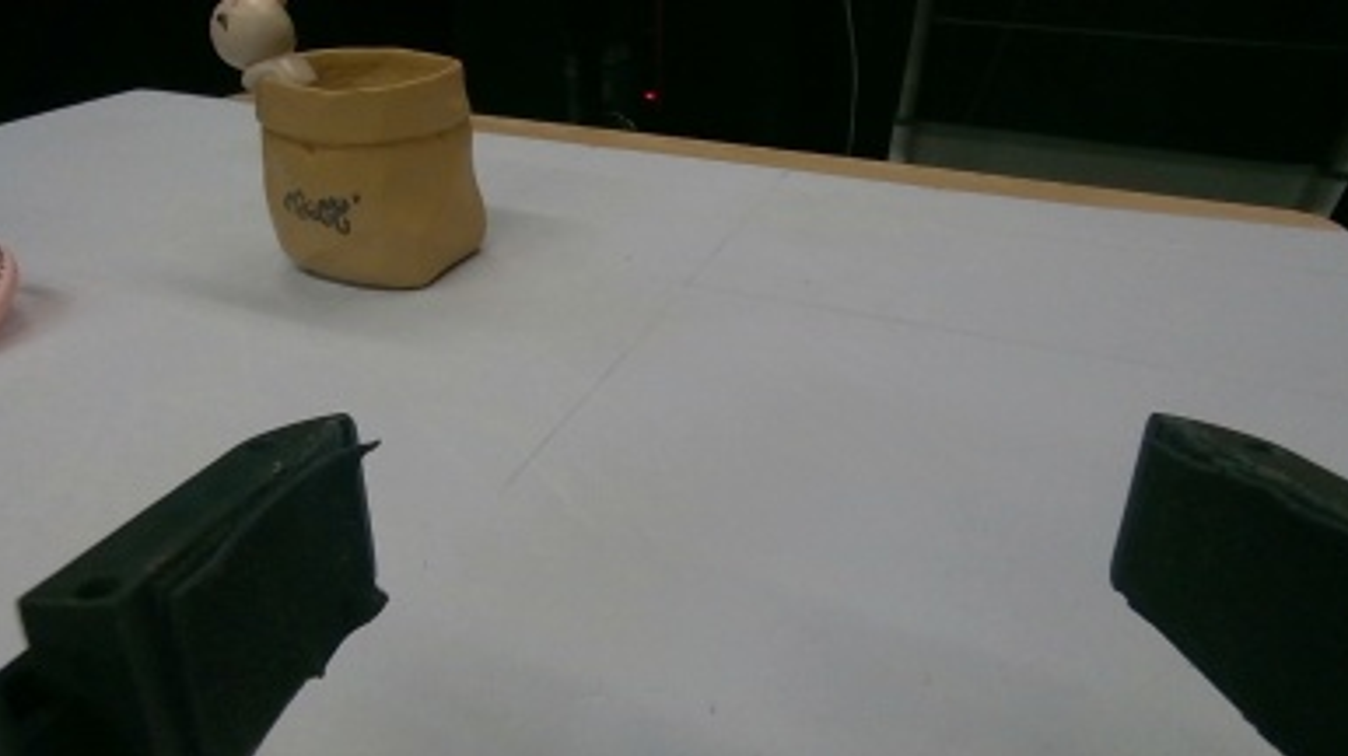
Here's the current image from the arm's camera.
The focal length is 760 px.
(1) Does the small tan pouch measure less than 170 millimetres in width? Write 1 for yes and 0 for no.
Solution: 1
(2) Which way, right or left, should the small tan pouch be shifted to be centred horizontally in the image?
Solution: right
